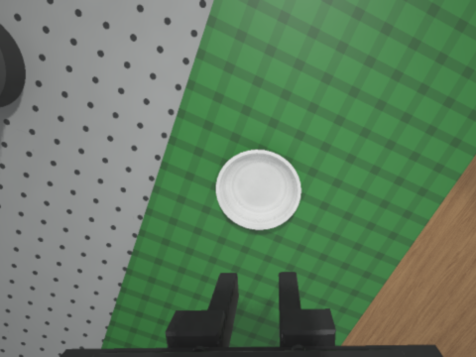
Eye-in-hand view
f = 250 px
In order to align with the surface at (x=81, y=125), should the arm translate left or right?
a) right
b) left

b

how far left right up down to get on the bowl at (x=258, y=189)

0.4 in left / 0.2 in up

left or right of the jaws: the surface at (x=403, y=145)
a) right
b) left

a

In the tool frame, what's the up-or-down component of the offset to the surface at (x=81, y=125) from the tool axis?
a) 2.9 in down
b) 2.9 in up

b

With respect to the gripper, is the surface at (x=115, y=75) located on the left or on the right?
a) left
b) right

a

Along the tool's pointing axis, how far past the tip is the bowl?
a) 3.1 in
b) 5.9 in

b

